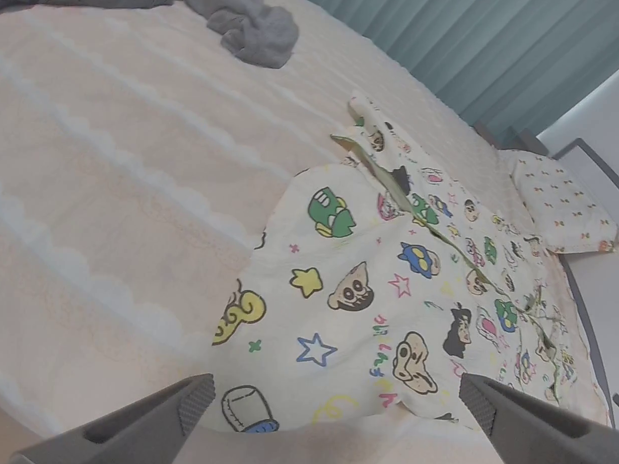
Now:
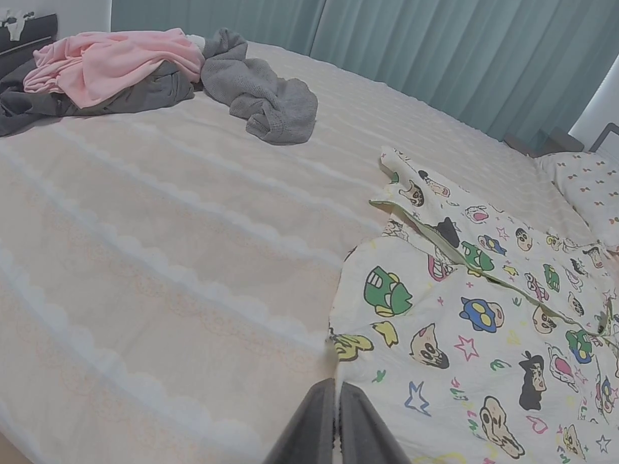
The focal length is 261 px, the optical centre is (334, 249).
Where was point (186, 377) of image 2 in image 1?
[113, 256]
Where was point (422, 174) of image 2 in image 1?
[387, 125]
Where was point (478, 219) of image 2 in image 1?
[432, 180]
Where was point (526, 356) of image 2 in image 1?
[457, 306]
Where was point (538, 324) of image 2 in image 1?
[470, 285]
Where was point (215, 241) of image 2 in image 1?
[167, 134]
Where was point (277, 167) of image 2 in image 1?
[244, 83]
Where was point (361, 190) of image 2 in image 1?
[324, 123]
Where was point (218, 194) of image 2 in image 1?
[179, 94]
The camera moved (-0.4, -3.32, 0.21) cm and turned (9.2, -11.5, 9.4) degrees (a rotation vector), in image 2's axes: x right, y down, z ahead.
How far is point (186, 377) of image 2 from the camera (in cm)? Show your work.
In image 1: (113, 256)
Lens distortion: too large to triangulate
Depth by eye ≈ 13.0 cm
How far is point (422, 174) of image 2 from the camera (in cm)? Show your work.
In image 1: (387, 125)
Lens distortion: too large to triangulate
Depth by eye ≈ 40.5 cm
